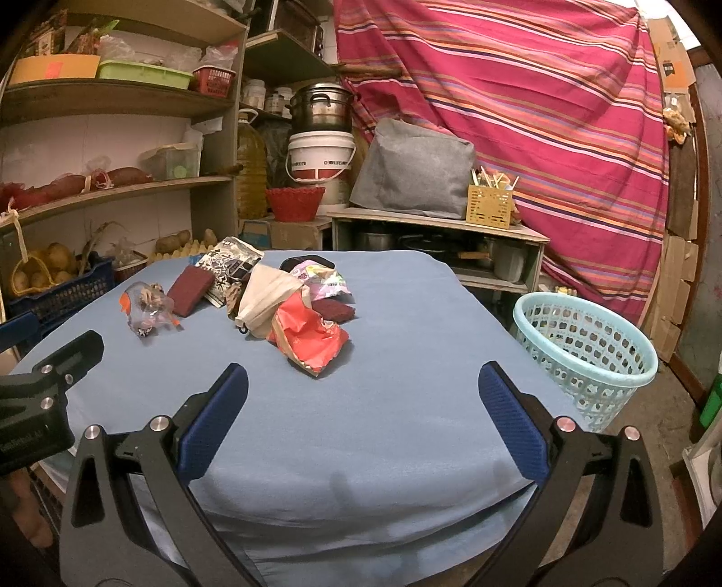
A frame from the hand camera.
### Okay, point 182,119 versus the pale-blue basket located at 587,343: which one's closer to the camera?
the pale-blue basket located at 587,343

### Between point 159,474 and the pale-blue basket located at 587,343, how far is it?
57.4 cm

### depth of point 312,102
98.7 cm

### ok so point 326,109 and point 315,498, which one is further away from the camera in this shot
point 326,109

